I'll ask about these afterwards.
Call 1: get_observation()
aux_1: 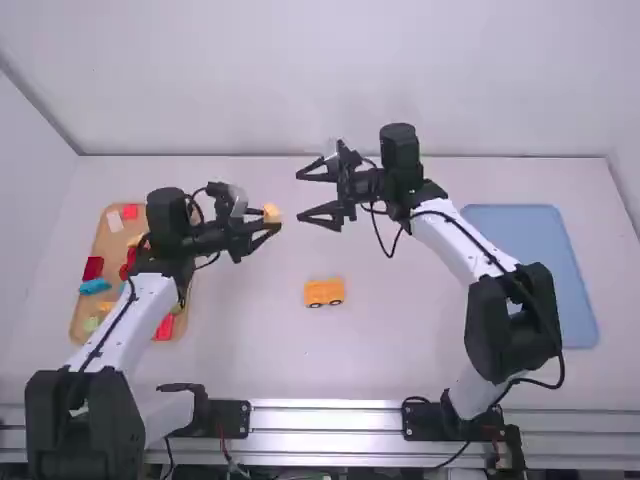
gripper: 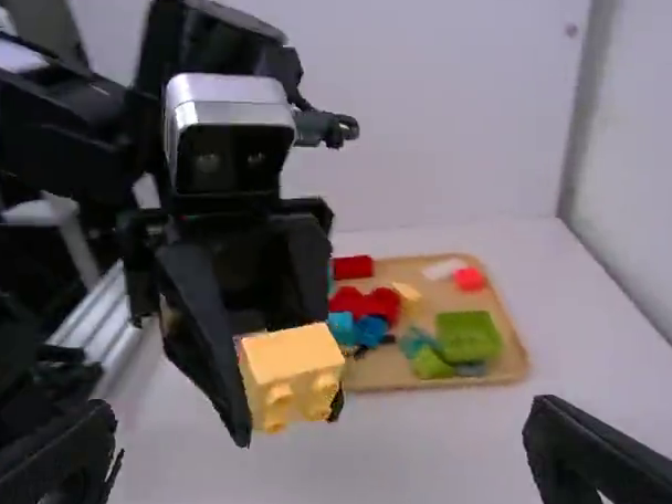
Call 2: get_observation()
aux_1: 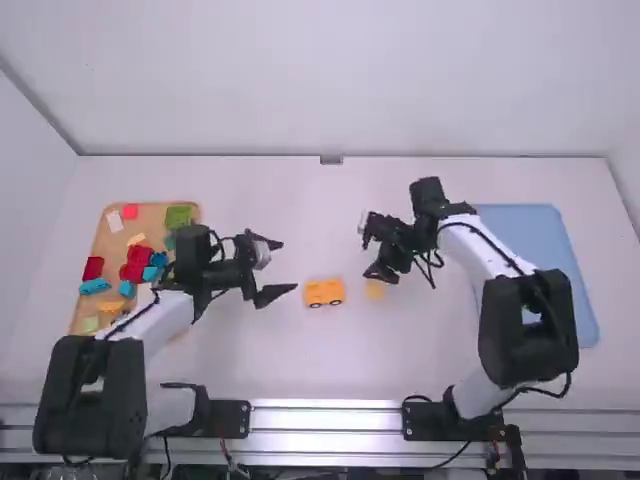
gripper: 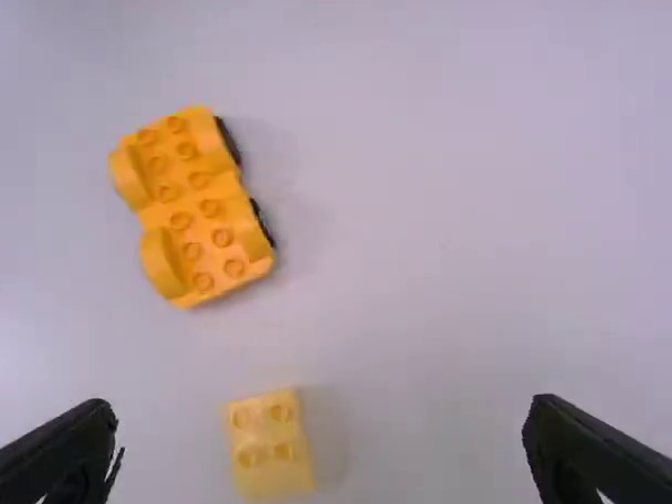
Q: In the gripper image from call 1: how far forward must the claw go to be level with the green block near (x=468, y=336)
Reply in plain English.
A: 0.344m more.
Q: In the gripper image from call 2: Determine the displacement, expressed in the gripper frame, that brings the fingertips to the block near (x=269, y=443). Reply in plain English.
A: Shift 0.023m to the left, 0.080m down and 0.064m forward.
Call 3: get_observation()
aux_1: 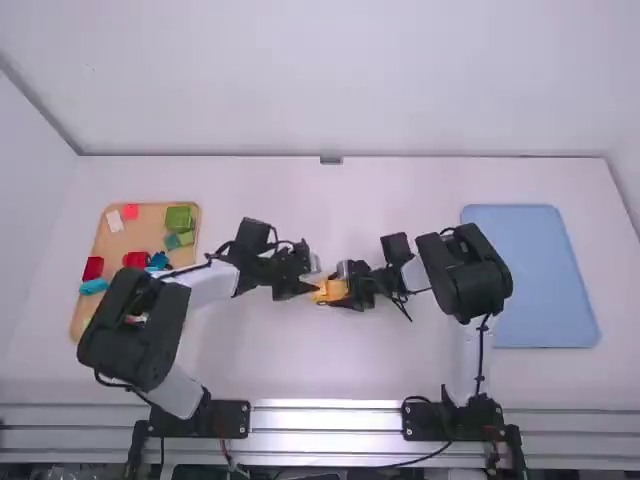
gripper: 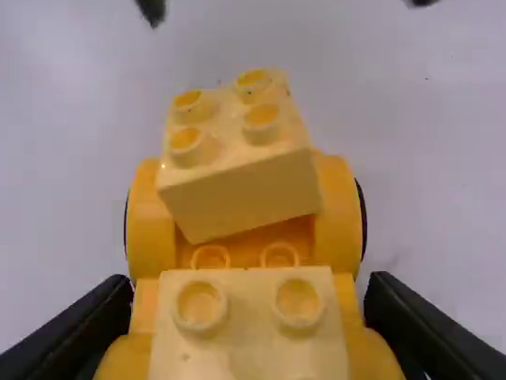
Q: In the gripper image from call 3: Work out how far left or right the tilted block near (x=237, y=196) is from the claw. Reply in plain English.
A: It comes to 0.003m to the left.
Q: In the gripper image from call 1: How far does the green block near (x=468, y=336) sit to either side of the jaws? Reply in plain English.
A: Around 0.169m to the right.
